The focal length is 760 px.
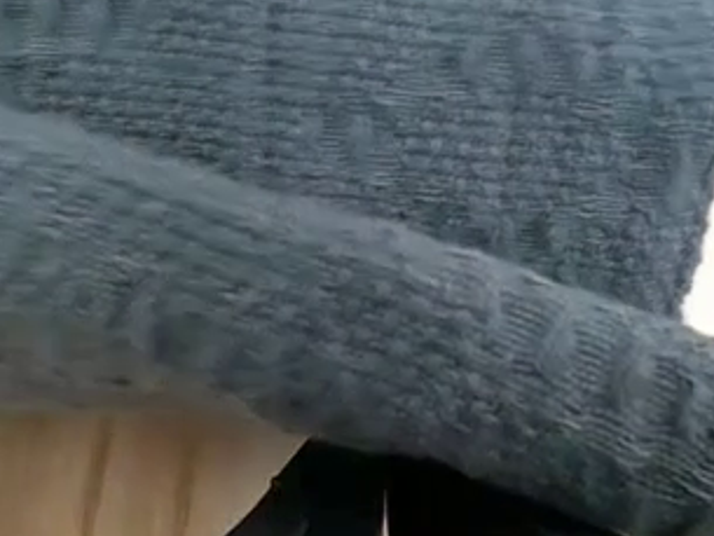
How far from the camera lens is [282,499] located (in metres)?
0.069

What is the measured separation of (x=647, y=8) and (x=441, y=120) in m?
0.039

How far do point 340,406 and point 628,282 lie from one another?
0.059 m

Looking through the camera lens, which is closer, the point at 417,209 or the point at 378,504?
the point at 378,504

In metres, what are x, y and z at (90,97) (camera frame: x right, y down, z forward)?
(-0.041, -0.026, 0.114)

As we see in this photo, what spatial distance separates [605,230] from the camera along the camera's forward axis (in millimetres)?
122

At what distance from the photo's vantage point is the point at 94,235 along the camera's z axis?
0.304 feet

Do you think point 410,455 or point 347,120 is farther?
point 347,120

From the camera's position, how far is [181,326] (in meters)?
0.089

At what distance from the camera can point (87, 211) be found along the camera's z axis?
94 mm

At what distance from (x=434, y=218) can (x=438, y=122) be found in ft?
0.050

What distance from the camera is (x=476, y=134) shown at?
122 mm

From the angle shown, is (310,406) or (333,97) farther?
(333,97)

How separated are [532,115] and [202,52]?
52 mm

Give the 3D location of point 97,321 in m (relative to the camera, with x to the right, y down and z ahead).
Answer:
(-0.032, 0.007, 0.091)

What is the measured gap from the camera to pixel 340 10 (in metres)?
0.122

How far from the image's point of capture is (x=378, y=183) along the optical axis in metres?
0.119

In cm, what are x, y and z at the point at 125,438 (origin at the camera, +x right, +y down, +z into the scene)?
(-3.5, 2.6, 11.2)

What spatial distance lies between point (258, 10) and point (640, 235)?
0.229ft

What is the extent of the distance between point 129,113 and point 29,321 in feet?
0.125

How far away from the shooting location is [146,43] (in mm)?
116
